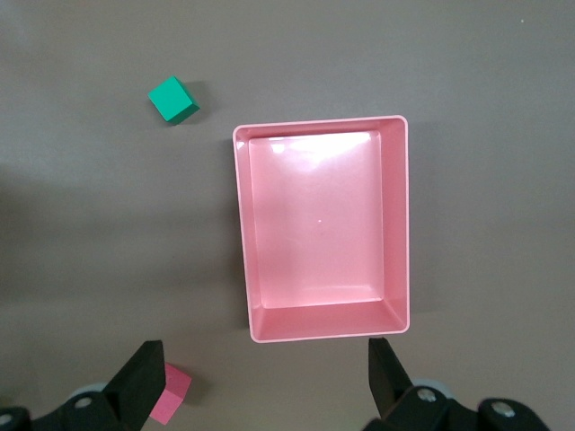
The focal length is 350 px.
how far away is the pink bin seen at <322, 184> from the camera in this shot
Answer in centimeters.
The camera is 58 cm from the pink bin seen at <322, 184>.
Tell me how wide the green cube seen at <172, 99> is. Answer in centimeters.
5 cm, roughly.
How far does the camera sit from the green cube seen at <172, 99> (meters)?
Estimated at 0.51 m.
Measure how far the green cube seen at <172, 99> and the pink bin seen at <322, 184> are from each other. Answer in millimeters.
The distance is about 267 mm.
